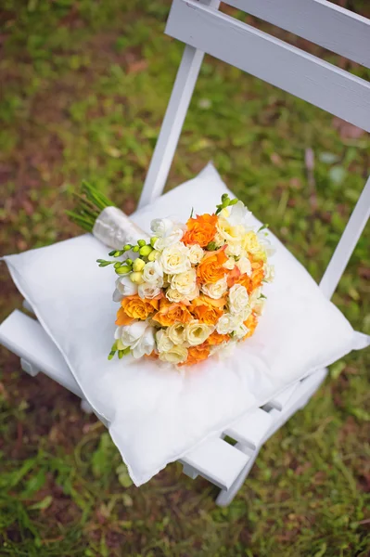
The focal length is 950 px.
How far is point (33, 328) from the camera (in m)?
1.469
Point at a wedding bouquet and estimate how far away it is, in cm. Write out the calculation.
Pixel: (184, 281)
Edges: (98, 261), (263, 300)
Size in the image = sqrt((263 - 98)**2 + (300 - 261)**2) = 170 px
Actual size ~ 23.0 cm
Distance = focal length * actual size / size in the image = 950 * 23.0 / 170 = 128.5 cm
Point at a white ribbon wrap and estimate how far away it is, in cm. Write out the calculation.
Pixel: (117, 228)
Edges: (95, 221), (148, 240)
Size in the image = sqrt((148 - 95)**2 + (240 - 221)**2) = 56 px
Actual size ~ 8.7 cm
Distance = focal length * actual size / size in the image = 950 * 8.7 / 56 = 147.6 cm
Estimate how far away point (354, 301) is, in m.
2.081
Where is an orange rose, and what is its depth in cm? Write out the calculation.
Pixel: (134, 309)
Edges: (117, 316), (158, 301)
Size in the image = sqrt((158 - 117)**2 + (316 - 301)**2) = 44 px
Actual size ~ 5.8 cm
Distance = focal length * actual size / size in the image = 950 * 5.8 / 44 = 125.2 cm
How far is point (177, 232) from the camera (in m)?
1.282
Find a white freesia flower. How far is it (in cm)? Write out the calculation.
Pixel: (136, 338)
Edges: (118, 327), (153, 348)
Size in the image = sqrt((153 - 118)**2 + (348 - 327)**2) = 41 px
Actual size ~ 5.6 cm
Distance = focal length * actual size / size in the image = 950 * 5.6 / 41 = 129.8 cm
